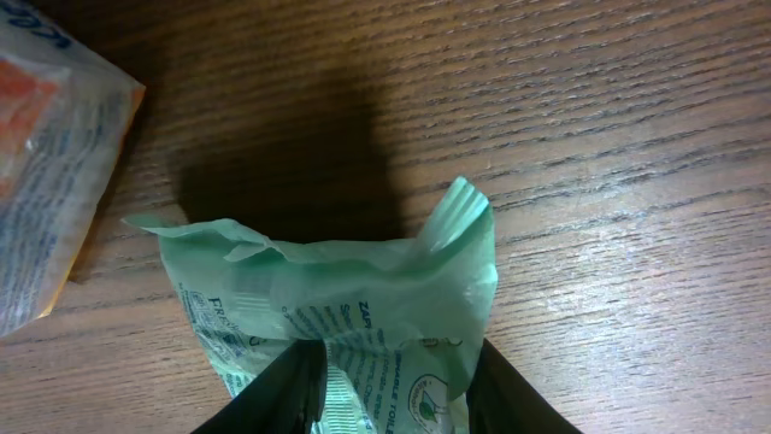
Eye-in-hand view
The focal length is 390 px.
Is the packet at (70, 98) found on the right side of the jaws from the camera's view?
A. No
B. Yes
A
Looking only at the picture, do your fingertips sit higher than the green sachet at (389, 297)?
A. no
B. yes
A
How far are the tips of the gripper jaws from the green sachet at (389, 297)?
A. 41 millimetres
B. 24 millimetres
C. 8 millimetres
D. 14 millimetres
B
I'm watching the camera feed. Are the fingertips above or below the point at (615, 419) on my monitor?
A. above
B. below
A
